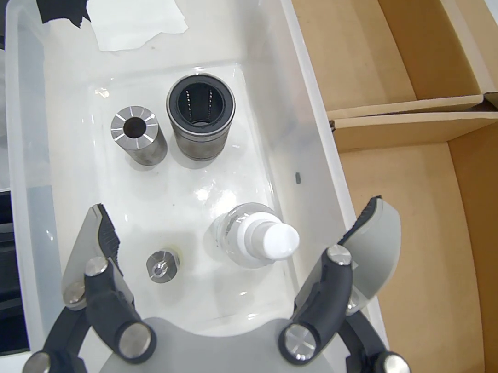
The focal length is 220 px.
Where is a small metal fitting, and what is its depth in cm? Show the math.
Position in the image: (164, 266)
Opposite edges: (148, 271), (179, 261)
Apparent size = √((179 - 148)² + (271 - 261)²) = 33 px
Actual size ≈ 2.4 cm
Distance from the camera = focal length · actual size / apparent size = 220 · 2.4 / 33 = 16.0 cm
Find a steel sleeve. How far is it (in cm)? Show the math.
Position in the image: (138, 134)
Opposite edges: (125, 151), (157, 118)
Apparent size = √((157 - 125)² + (151 - 118)²) = 46 px
Actual size ≈ 3.6 cm
Distance from the camera = focal length · actual size / apparent size = 220 · 3.6 / 46 = 17.2 cm
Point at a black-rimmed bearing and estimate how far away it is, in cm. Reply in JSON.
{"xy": [200, 114], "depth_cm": 21.1}
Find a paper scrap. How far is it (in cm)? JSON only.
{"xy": [136, 17], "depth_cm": 17.1}
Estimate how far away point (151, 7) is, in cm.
16.5
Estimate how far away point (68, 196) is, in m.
0.204
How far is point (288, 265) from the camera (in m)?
0.221
